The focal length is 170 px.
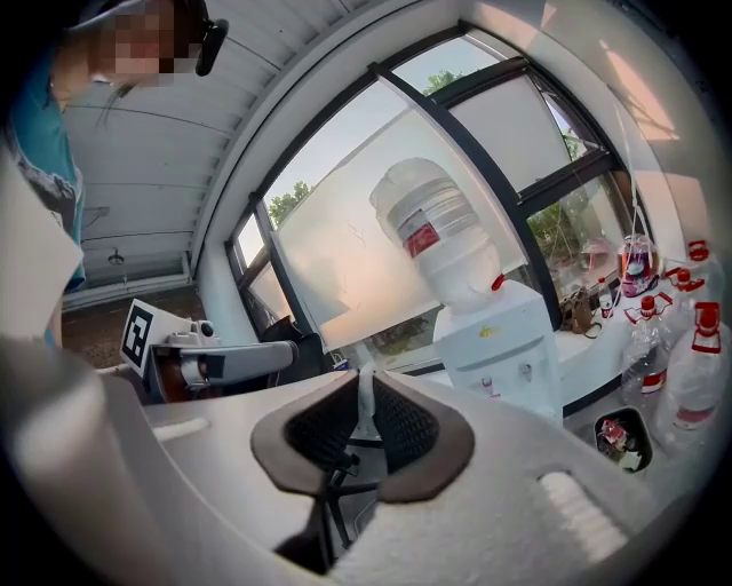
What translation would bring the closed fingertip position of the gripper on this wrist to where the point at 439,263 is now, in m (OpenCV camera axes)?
(0.197, -0.120, 0.319)

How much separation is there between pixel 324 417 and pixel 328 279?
1.316m

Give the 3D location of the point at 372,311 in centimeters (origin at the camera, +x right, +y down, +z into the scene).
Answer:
(4.3, 16.1, 123.0)

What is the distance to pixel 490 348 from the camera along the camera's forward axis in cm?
36.1

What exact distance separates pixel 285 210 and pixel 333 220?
0.596m

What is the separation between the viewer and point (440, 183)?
396 mm

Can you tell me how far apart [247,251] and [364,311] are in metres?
1.706

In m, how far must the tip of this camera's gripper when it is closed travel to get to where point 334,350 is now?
1.542

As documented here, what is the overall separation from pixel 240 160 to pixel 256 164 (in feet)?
0.511

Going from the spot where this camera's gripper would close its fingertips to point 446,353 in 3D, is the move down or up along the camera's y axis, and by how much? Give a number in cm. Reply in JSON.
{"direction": "down", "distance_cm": 11.4}

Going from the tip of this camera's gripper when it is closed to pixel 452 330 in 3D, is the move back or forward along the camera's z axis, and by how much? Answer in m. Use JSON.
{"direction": "forward", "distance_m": 0.309}

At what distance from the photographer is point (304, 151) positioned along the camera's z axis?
123.0 cm

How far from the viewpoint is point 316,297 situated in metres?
1.443

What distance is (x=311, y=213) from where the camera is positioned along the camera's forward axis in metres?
1.304

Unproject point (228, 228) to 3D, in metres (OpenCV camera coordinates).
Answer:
(-1.710, -0.759, 1.743)

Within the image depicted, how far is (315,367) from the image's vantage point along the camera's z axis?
35.97 inches

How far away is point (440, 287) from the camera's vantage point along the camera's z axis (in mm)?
457

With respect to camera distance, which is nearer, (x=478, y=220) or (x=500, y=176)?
(x=478, y=220)

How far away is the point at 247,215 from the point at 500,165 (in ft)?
7.688

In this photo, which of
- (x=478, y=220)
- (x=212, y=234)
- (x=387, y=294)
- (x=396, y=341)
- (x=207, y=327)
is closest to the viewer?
(x=207, y=327)

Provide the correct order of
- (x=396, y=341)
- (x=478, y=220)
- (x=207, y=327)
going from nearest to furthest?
(x=207, y=327) < (x=478, y=220) < (x=396, y=341)

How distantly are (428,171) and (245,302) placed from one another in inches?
90.90

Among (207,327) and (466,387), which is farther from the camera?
(466,387)

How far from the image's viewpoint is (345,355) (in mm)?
1566

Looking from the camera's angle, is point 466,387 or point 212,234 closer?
point 466,387

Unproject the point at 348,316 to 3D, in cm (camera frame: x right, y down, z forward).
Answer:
(-14.1, 21.1, 133.4)

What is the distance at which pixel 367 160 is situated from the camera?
1018 mm
